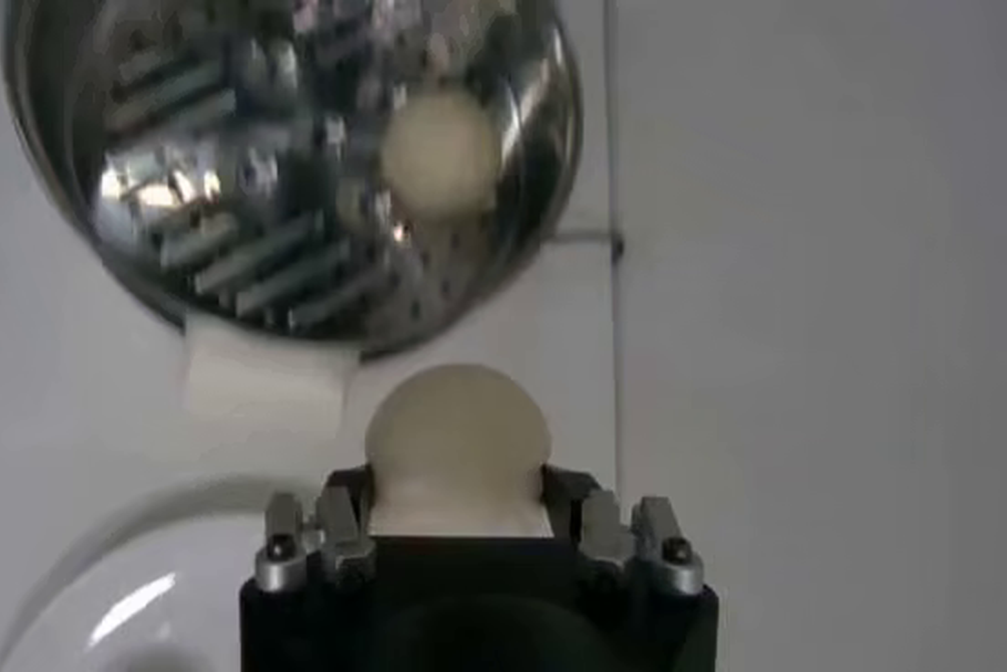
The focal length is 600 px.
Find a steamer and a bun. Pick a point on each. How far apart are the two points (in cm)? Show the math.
Steamer: at (148, 176), depth ≈ 36.7 cm
Bun: at (455, 439), depth ≈ 22.5 cm
Offset across the image ≈ 22.9 cm
Depth offset = 36.7 − 22.5 = 14.2 cm
Total distance = √(offset across the image² + depth offset²) = √(22.9² + 14.2²) = 26.9 cm
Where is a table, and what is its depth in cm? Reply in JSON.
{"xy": [790, 274], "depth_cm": 65.5}
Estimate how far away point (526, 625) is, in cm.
13.0
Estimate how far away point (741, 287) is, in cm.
63.1
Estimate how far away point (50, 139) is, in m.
0.326
